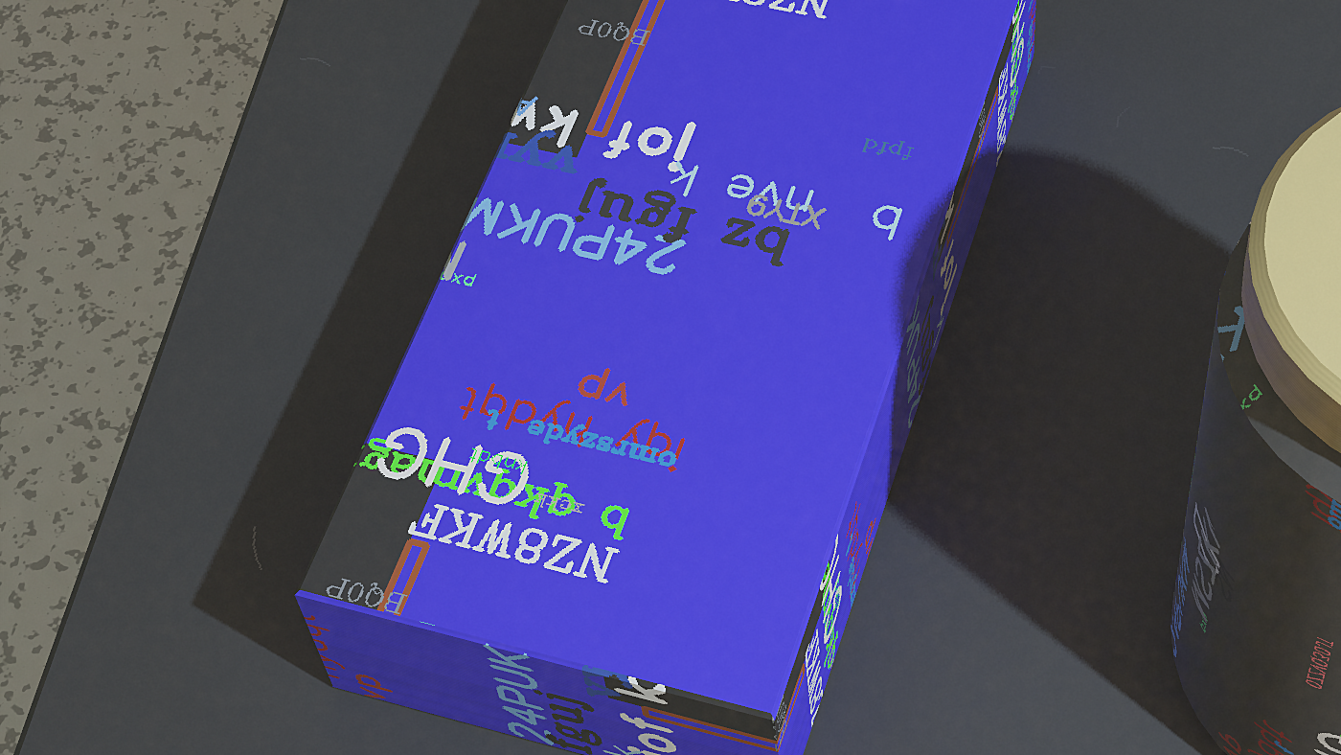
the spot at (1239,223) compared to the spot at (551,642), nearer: spot at (551,642)
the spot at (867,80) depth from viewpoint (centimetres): 51.2
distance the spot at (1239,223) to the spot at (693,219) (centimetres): 11.5
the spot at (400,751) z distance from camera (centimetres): 48.2
